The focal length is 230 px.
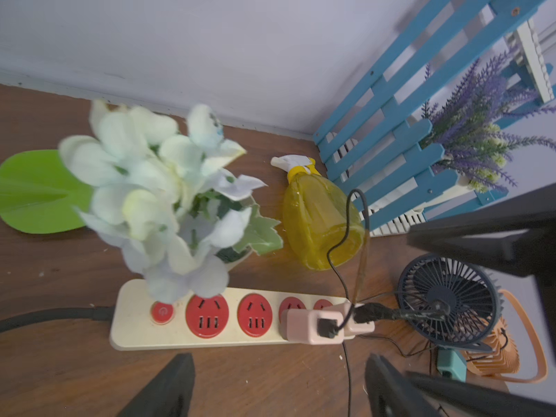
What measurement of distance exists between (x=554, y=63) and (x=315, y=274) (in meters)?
0.637

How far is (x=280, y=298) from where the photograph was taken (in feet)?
0.858

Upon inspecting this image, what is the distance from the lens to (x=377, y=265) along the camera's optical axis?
417mm

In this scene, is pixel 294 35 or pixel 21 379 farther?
pixel 294 35

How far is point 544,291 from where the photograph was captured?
0.440 ft

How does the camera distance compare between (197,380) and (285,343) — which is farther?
(285,343)

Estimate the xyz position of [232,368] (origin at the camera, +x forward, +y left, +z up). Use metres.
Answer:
(0.218, 0.044, -0.145)

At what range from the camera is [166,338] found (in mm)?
184

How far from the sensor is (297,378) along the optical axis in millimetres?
248

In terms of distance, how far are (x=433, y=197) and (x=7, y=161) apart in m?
0.436

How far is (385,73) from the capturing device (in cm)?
37.2

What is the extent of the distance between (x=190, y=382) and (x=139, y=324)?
0.125 m

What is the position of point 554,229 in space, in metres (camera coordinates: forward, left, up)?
(0.133, -0.158, -0.011)

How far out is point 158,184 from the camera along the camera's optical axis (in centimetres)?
10.7

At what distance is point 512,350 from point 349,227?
1.347ft

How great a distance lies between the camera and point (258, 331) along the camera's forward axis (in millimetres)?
228

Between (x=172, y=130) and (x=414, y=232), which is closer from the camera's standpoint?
(x=172, y=130)
